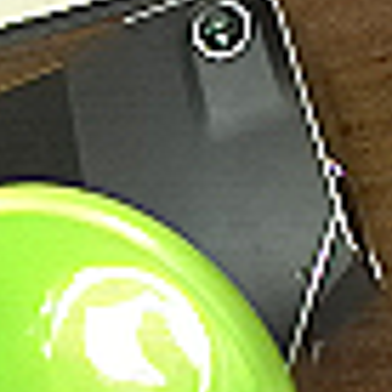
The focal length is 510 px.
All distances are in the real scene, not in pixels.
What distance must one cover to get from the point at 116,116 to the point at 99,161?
0.048 meters

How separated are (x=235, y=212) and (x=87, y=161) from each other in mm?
164

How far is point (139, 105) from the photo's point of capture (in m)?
0.504

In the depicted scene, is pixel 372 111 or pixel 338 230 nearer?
pixel 338 230

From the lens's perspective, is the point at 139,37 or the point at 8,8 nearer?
the point at 139,37

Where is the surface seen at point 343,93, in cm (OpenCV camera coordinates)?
(19.9, -13.8, 69.8)

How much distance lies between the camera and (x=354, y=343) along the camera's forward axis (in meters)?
0.677

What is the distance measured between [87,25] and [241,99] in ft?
1.508

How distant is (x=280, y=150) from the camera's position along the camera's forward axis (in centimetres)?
45.0

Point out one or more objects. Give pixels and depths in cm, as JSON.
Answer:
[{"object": "lime-green bowl", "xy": [71, 343], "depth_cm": 16.7}]

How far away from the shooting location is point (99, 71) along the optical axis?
1.710 ft

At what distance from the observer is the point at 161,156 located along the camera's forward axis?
1.609ft

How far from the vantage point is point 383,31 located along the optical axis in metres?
0.693

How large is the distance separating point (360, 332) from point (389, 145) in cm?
25.1

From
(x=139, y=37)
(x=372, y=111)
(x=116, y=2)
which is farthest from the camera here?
(x=116, y=2)

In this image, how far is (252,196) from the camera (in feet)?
1.488

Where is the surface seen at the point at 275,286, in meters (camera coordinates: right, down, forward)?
(0.067, 0.077, 0.430)

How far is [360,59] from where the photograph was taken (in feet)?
2.267
